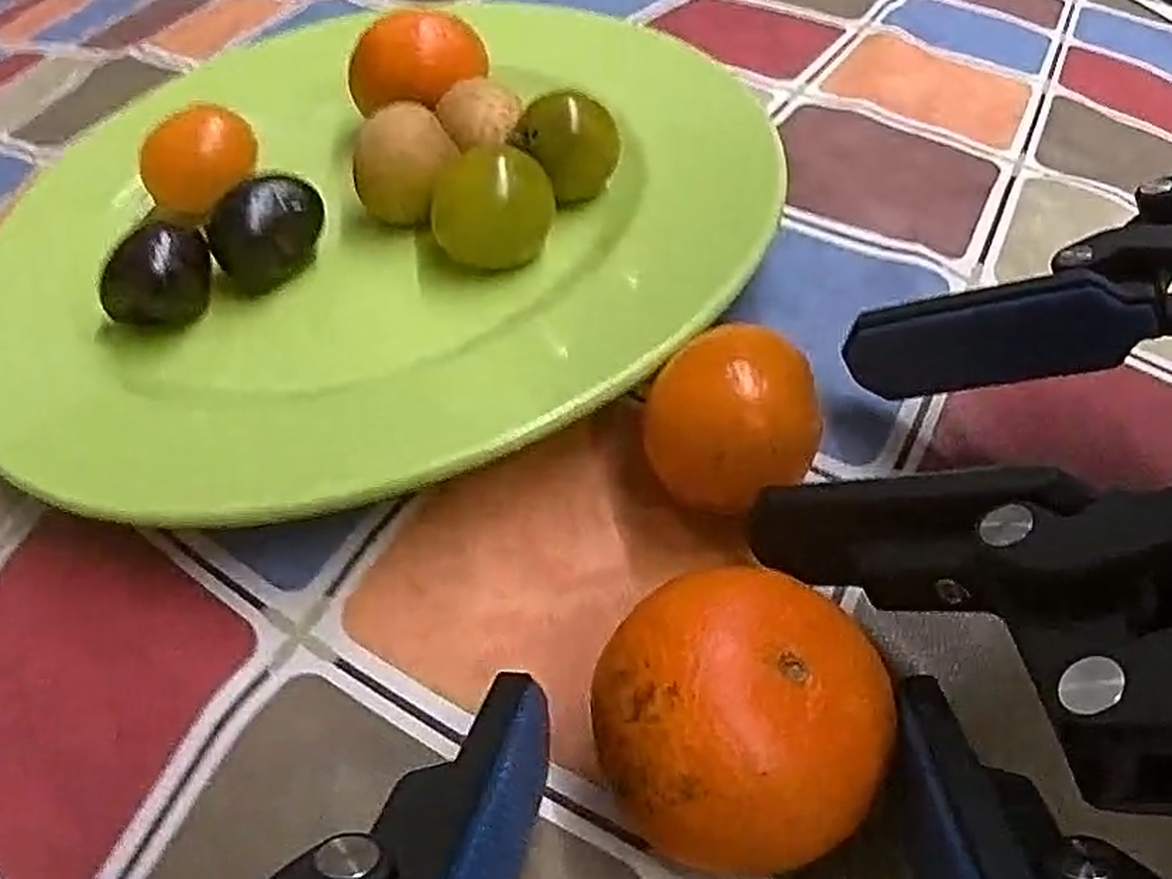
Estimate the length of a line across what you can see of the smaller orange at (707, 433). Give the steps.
Real span ≈ 3.2 cm
Edge pixels: (651, 469), (811, 370)
Apparent span = √((811 − 651)² + (469 − 370)²) = 188 px
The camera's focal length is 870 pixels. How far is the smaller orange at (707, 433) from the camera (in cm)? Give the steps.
Distance from the camera = focal length × real span / apparent span = 870 × 3.2 / 188 = 14.8 cm
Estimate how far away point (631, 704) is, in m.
0.100
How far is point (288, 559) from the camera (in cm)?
14.1
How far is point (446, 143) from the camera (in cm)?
18.9
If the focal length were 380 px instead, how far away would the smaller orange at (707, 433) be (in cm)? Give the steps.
Distance from the camera = focal length × real span / apparent span = 380 × 3.2 / 188 = 6.5 cm
